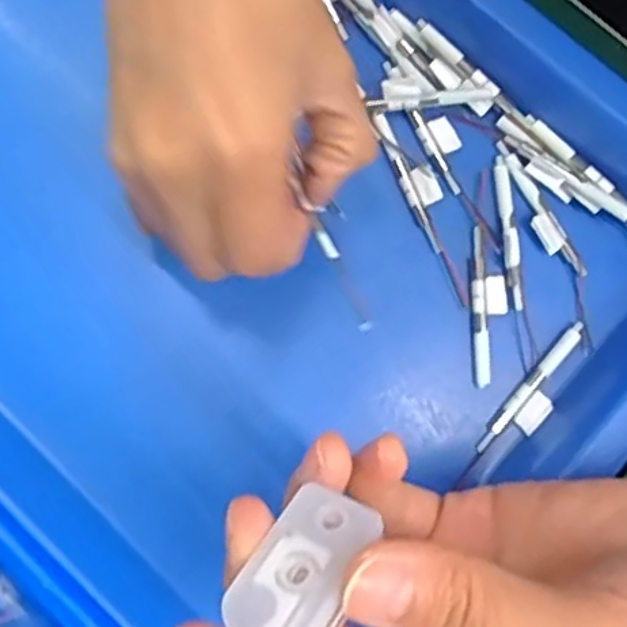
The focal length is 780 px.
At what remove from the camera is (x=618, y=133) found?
29.0cm

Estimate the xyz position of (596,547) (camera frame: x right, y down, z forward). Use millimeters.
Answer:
(66, 54, 190)

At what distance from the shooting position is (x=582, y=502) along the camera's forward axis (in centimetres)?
20.2

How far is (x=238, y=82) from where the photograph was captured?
0.203 meters

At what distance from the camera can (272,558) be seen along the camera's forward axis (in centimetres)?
16.8

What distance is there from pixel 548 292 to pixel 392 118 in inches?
3.54

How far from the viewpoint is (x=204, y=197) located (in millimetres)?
216

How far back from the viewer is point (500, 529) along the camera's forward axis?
0.669 ft

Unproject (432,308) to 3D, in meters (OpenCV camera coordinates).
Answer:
(0.045, -0.003, 0.295)

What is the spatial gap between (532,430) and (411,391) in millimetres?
45

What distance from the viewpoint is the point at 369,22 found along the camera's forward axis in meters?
0.301

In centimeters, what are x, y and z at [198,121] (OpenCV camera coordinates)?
(-3.1, -5.2, 20.4)

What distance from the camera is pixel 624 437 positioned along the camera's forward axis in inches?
10.41

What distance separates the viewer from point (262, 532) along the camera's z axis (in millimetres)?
171

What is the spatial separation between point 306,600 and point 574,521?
76mm

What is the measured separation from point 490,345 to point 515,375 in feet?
0.046
